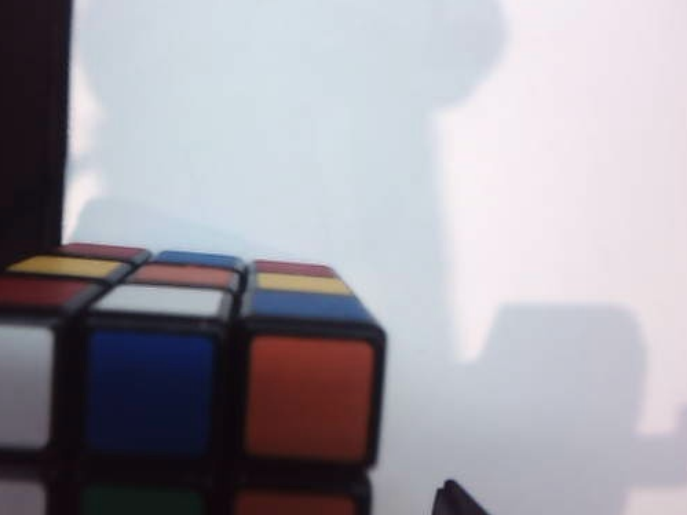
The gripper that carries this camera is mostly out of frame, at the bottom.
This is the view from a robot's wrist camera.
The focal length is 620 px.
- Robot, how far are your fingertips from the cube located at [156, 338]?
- The gap is 34 millimeters.
